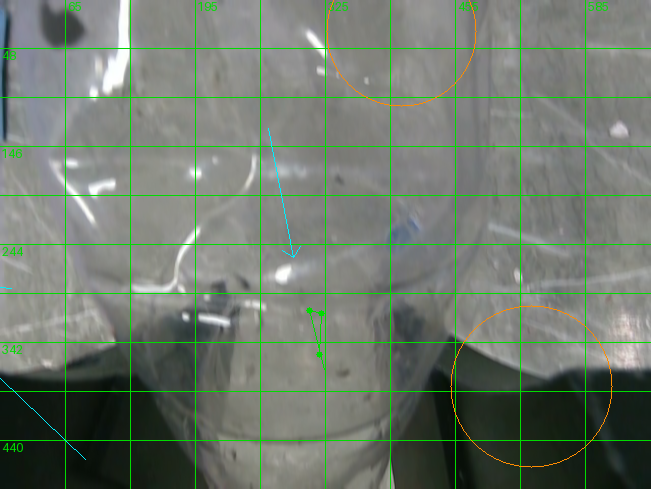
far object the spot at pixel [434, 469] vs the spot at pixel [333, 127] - The spot at pixel [333, 127]
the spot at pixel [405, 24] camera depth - 298 mm
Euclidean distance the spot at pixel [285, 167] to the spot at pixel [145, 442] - 276 mm
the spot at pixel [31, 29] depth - 466 mm
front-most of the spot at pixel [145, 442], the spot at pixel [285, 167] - The spot at pixel [145, 442]
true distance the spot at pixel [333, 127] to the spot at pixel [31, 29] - 417 mm
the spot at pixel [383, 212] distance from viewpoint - 296 mm
